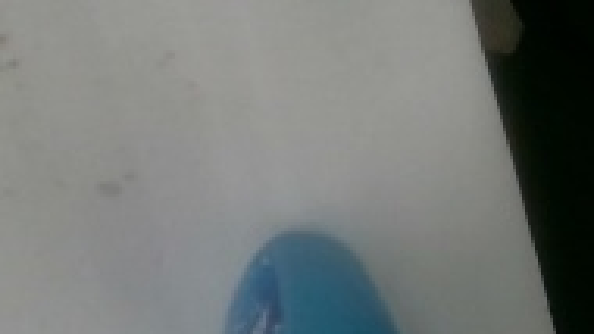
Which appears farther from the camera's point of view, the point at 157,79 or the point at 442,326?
the point at 442,326

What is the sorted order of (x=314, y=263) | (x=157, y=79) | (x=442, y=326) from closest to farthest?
(x=314, y=263) → (x=157, y=79) → (x=442, y=326)

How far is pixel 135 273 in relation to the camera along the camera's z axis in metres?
0.283

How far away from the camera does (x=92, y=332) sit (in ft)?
0.937

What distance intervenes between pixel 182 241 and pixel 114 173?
0.134 ft

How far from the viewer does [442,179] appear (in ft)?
0.943

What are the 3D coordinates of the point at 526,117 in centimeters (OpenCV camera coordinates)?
(10.4, -2.3, 32.5)

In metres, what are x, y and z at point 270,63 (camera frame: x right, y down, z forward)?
(-0.011, -0.041, 0.273)

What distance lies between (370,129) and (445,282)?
7.3cm

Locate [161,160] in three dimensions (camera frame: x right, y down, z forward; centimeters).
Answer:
(-5.7, -0.3, 27.6)

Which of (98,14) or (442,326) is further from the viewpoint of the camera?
(442,326)

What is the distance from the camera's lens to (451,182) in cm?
28.8

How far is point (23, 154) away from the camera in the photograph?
0.270 metres

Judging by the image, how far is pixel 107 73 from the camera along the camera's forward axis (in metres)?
0.267

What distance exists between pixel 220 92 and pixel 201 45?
0.066 feet

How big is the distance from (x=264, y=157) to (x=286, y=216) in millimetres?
27

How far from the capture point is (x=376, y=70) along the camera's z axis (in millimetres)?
277

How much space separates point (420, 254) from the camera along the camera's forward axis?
29.2cm

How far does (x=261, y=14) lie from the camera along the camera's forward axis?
0.883 ft

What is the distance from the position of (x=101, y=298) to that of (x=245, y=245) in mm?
66

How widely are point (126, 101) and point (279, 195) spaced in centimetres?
7.4

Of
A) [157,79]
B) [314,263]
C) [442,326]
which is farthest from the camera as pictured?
[442,326]
